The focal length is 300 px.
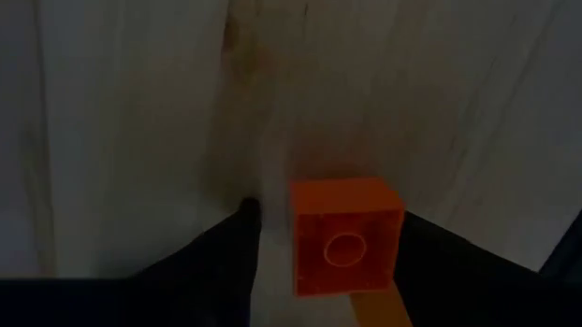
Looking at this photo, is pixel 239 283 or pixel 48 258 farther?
pixel 48 258

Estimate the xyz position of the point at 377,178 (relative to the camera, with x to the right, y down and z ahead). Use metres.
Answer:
(0.029, 0.005, 0.100)

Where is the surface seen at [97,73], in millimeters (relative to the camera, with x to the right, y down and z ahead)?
(-53, -25, 83)

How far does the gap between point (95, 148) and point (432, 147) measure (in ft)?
0.35

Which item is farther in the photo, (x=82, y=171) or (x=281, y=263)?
(x=281, y=263)

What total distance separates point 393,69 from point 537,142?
0.06 metres

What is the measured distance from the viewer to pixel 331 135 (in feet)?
0.31

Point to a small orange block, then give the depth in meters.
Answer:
(345, 234), 0.078 meters

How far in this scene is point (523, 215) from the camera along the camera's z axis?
0.11 meters

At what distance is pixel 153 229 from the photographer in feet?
0.34

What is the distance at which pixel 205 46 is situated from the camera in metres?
0.08

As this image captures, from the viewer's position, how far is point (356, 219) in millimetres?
77

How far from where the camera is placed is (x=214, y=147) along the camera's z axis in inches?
3.71

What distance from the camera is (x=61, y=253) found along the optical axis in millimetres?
106

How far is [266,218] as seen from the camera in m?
0.11

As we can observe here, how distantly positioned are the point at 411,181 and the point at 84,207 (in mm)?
110

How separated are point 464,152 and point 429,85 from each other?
0.03 m
